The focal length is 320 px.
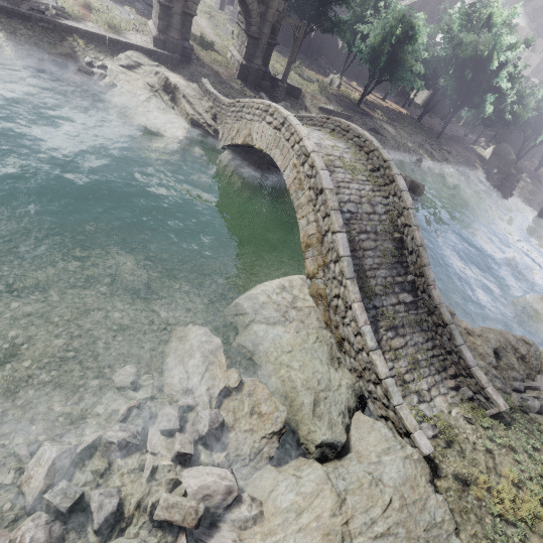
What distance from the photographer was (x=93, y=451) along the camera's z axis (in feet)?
20.2

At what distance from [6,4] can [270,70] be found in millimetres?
16136

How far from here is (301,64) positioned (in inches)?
1347

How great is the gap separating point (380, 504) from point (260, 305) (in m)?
5.85

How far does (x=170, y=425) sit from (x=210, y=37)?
29.1 m

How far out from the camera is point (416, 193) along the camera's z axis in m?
23.6

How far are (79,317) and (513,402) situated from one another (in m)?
13.8

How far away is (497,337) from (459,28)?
3632 cm

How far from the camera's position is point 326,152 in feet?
41.0

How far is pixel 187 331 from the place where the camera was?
8.92 meters

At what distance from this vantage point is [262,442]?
7.06 metres

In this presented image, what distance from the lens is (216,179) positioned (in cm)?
1630

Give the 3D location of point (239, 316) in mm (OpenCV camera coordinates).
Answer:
(-1058, 1479, 10418)

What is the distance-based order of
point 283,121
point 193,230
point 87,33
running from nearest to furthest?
1. point 283,121
2. point 193,230
3. point 87,33

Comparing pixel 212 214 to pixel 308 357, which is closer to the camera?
pixel 308 357

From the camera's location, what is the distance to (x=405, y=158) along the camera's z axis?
30965 millimetres

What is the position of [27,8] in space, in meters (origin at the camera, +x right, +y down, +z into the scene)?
(-12.54, -13.49, 16.58)

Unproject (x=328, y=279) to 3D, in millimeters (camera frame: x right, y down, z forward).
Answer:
(1807, 264, 10243)

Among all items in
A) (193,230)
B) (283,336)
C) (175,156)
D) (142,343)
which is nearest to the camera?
(142,343)

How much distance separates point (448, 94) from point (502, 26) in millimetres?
6531

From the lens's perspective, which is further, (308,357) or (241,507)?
(308,357)

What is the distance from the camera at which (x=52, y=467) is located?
561 centimetres

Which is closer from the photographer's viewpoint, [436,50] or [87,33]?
[87,33]
